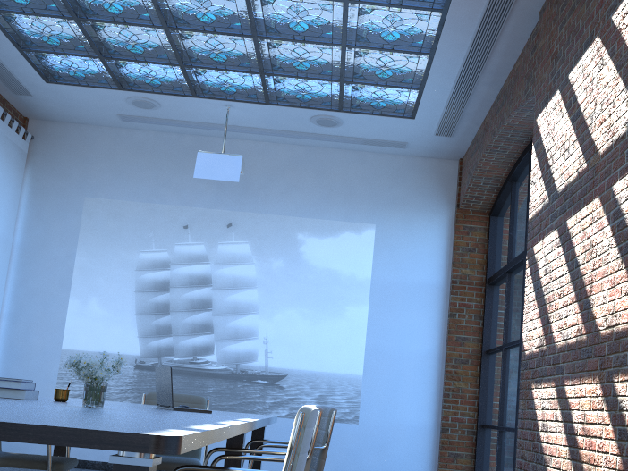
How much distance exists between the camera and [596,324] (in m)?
3.95

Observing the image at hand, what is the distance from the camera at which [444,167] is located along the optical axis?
9.60 metres

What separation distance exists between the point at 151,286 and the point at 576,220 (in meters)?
5.97

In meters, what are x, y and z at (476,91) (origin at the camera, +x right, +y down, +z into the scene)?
(1.55, -1.37, 7.56)

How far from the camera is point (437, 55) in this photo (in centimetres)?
692

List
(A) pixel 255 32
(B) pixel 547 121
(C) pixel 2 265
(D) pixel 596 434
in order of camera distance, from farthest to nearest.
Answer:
(C) pixel 2 265 → (A) pixel 255 32 → (B) pixel 547 121 → (D) pixel 596 434

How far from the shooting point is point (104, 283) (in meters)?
9.36

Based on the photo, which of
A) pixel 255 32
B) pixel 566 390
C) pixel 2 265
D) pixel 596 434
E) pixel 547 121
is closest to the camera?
pixel 596 434

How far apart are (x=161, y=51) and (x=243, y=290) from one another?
3024mm

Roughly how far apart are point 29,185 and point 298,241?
3.24 m

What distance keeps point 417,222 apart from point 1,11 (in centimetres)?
492

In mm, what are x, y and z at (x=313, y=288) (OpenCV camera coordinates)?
(-3, 621, 9307)

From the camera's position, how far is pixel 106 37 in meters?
7.34

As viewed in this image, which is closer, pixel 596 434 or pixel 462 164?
pixel 596 434

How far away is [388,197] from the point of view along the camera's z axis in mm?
9532

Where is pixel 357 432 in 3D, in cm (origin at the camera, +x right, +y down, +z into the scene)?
(49, 225, 895)

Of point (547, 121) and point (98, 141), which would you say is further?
point (98, 141)

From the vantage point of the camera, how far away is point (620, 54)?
158 inches

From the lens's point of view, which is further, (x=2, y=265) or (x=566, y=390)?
(x=2, y=265)

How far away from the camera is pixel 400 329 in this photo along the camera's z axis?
9192 millimetres

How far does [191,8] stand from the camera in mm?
6621

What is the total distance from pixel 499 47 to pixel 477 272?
3284 mm

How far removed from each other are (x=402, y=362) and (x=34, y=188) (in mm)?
4799
